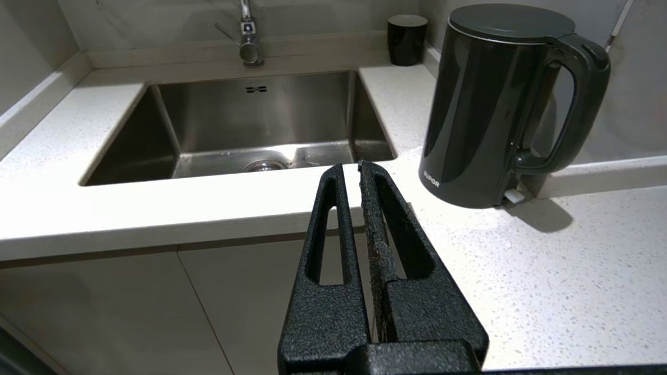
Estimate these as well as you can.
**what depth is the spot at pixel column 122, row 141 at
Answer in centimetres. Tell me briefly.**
Estimated at 60.9 centimeters.

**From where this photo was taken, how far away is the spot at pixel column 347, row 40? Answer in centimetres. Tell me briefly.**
Approximately 80.9 centimeters.

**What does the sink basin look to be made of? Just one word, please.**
Metal

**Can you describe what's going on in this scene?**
This is a kitchen counter with a pale speckled top and a rectangular sink set into it below a faucet. A dark electric kettle stands to the right of the sink, and a small dark cup sits near the back wall. A black two-fingered gripper reaches in from the bottom of the view.

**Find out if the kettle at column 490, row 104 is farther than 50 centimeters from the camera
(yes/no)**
no

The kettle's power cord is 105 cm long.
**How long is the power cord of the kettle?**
105 cm

